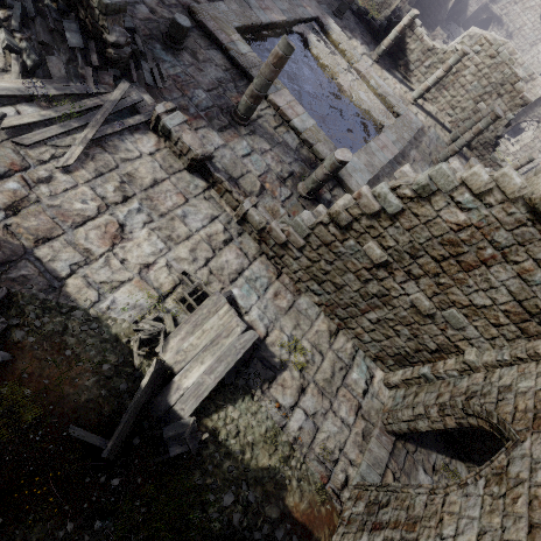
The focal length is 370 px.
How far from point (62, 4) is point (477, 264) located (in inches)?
490

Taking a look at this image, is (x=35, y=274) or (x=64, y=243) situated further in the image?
(x=64, y=243)

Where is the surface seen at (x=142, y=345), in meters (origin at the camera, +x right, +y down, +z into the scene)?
(-2.72, 1.59, 8.41)

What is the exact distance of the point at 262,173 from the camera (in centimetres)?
1252

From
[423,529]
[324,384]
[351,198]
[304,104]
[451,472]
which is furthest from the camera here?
[304,104]

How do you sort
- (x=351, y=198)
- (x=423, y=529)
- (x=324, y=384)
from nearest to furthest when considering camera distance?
(x=423, y=529), (x=351, y=198), (x=324, y=384)

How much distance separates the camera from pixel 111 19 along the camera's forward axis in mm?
9702

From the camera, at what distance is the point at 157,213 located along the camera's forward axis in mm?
9870

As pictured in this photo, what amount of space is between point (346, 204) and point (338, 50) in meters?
15.1

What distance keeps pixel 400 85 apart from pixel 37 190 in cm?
2146

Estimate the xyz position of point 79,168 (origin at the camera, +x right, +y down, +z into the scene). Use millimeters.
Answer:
(-4574, -2498, 9249)

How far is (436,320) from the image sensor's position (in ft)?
30.1

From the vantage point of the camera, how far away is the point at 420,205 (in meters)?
7.69

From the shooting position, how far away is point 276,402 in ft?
31.0

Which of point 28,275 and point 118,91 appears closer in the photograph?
point 28,275

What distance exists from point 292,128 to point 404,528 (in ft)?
41.6

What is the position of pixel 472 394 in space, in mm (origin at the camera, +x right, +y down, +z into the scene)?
(4690, 2847, 8485)

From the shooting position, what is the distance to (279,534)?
812 centimetres

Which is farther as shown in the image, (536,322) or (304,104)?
(304,104)

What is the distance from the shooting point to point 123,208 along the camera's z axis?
9433 millimetres

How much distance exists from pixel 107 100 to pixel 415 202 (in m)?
8.46

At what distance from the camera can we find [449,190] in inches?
282

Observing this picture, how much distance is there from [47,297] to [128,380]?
2.32 meters
